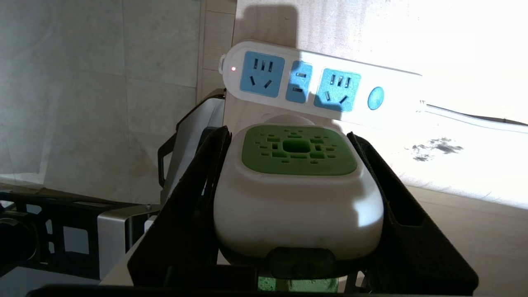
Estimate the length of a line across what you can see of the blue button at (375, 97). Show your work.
Actual size ~ 1.9 cm
Opposite edges: (375, 87), (375, 109)
Size in pixels = 109 - 87 = 22 px
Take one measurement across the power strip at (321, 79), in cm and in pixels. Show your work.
Actual size ~ 5.1 cm
Opposite edges: (314, 114), (326, 55)
Size in pixels = sqrt((326 - 314)**2 + (114 - 55)**2) = 60 px
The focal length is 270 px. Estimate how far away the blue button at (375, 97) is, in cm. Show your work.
Depth = focal length * actual size / size in pixels = 270 * 1.9 / 22 = 23.3 cm
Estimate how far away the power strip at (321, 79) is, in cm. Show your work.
Depth = focal length * actual size / size in pixels = 270 * 5.1 / 60 = 22.9 cm
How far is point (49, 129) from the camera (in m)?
1.31
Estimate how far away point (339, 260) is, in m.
0.07
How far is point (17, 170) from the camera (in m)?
1.42
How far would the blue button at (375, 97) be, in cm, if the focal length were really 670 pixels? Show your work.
Depth = focal length * actual size / size in pixels = 670 * 1.9 / 22 = 57.9 cm
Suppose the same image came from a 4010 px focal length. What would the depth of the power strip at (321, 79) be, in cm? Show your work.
Depth = focal length * actual size / size in pixels = 4010 * 5.1 / 60 = 340.9 cm
